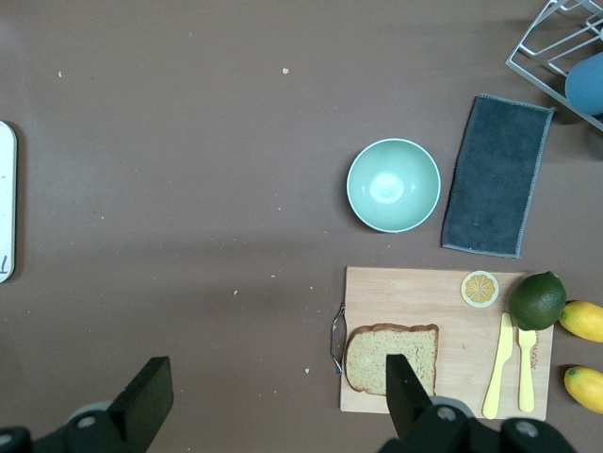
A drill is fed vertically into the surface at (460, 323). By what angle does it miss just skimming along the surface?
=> 89 deg
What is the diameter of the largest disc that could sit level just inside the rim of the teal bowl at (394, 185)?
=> 0.118 meters
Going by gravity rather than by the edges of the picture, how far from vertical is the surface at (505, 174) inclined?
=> 89 deg
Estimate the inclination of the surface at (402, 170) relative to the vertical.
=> 66 deg
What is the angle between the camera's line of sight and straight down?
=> 5 deg
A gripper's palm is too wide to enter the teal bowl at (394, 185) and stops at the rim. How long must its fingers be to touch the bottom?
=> 0.036 meters
